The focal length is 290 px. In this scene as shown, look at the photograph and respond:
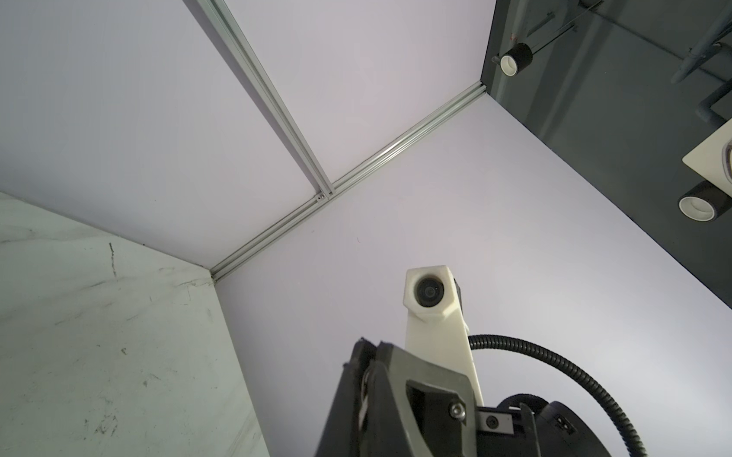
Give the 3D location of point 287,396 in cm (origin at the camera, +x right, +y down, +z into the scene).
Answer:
(-18.7, 37.5, 71.5)

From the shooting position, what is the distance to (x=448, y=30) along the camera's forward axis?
0.651 meters

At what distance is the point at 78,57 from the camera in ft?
1.187

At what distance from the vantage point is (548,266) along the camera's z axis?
697 millimetres

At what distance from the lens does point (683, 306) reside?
62.1 cm

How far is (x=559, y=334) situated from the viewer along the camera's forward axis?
65.1cm

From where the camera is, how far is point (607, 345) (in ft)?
2.061

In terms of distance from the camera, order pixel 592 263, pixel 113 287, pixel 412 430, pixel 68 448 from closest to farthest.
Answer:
pixel 412 430
pixel 68 448
pixel 113 287
pixel 592 263

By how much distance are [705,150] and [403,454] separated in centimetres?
232.6

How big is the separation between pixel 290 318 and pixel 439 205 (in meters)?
0.484

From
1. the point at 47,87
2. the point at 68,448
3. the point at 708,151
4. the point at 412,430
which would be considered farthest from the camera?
the point at 708,151

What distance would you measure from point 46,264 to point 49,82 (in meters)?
0.230

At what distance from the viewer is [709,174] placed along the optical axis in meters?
1.544

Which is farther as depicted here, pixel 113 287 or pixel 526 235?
pixel 526 235

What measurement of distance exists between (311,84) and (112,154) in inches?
13.88

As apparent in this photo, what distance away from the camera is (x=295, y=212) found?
847 millimetres

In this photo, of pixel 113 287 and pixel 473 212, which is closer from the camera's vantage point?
pixel 113 287

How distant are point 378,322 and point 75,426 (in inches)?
20.94

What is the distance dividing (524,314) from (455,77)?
23.51 inches

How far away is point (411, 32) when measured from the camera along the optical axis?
0.597 metres

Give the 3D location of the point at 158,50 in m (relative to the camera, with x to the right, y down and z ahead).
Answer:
(-0.290, -0.234, 0.400)

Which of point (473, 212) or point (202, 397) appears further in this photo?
point (473, 212)

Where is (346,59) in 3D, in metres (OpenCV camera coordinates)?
(-0.038, -0.311, 0.562)
